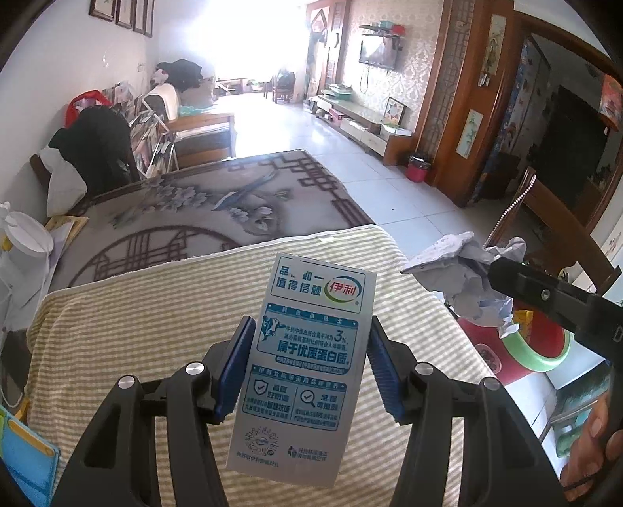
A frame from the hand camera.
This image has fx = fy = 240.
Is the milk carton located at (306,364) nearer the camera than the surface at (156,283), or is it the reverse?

milk carton located at (306,364)

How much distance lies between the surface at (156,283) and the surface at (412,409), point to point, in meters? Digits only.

0.383

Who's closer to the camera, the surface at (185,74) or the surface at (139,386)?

surface at (139,386)

